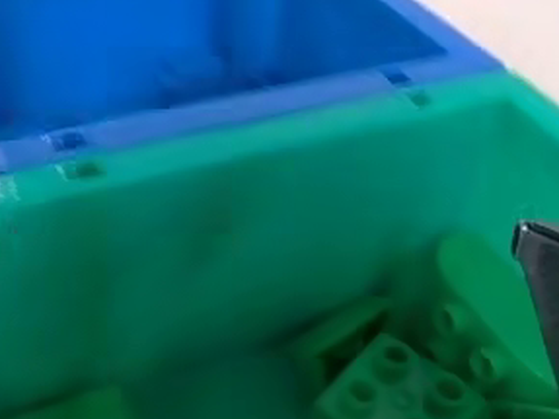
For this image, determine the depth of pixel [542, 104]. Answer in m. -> 0.201
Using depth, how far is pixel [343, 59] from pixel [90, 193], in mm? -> 132
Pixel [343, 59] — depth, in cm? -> 26.4
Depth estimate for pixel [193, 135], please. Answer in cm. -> 17.4
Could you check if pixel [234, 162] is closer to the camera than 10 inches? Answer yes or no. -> yes
